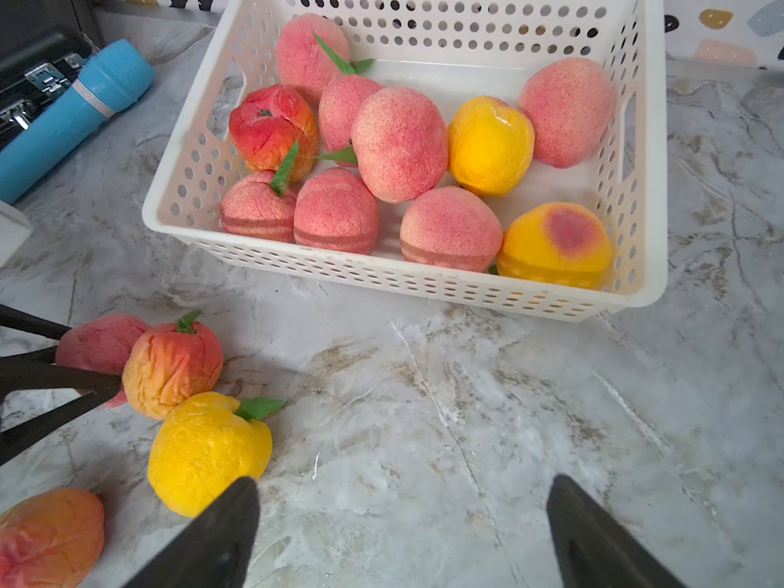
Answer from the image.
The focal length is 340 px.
**Question:** Suppose the peach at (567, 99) gets flicked horizontally so it leaves the picture as soon as possible. Does it go left or right?
**Answer:** Right.

**Question:** Reading the camera's view from left to right, is the gripper reached after the peach?
**Answer:** No.

